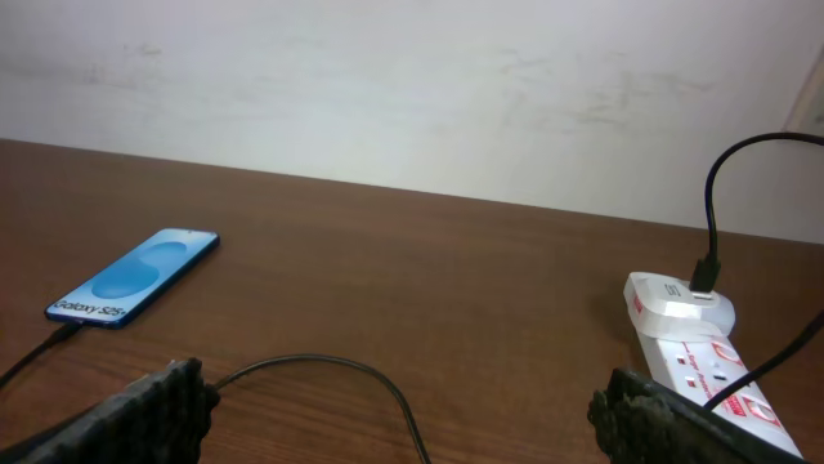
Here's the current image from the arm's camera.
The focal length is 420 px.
> how much do we shift the wrist sideways to center the fingers on the phone at <107, 302>
(in metres)
Left by 0.268 meters.
> If we only count the gripper's forward direction, how far is the phone at <107, 302> from the fingertips? (in metres)
0.233 meters.
